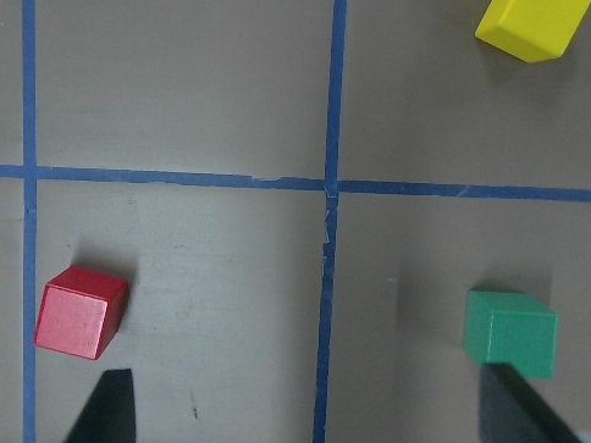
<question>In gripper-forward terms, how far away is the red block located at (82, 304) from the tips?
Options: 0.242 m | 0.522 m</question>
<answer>0.242 m</answer>
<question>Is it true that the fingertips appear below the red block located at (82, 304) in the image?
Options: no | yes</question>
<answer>yes</answer>
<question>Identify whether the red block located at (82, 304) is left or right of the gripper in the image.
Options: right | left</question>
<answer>left</answer>
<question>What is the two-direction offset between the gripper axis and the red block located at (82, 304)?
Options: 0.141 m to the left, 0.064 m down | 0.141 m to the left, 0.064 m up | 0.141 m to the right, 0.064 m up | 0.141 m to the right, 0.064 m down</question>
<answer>0.141 m to the left, 0.064 m down</answer>
